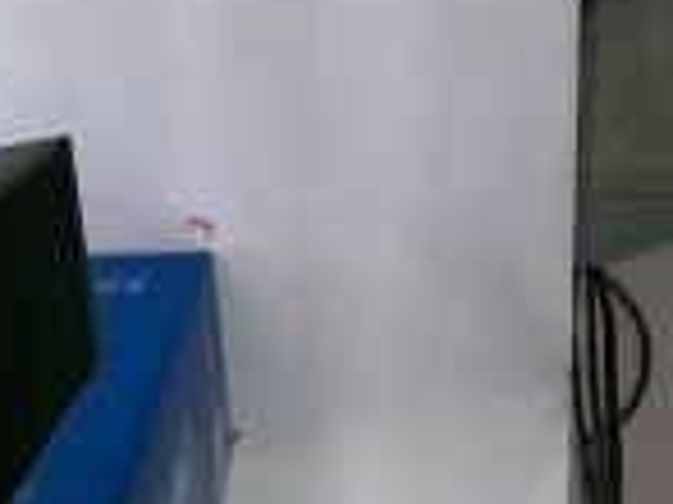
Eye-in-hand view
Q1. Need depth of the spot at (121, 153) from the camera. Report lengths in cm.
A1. The camera sees the spot at (121, 153) at a depth of 38.6 cm.

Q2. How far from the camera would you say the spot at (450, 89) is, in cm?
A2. Relative to the camera, the spot at (450, 89) sits at a depth of 37.1 cm.

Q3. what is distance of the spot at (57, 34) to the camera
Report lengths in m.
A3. The estimated depth of the spot at (57, 34) from the camera is 0.368 m.

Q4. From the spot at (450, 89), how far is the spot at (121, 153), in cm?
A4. Going straight from the spot at (450, 89) to the spot at (121, 153) covers 12.6 cm.

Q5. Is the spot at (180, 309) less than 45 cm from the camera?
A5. yes

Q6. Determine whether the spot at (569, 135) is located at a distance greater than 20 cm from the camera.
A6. yes

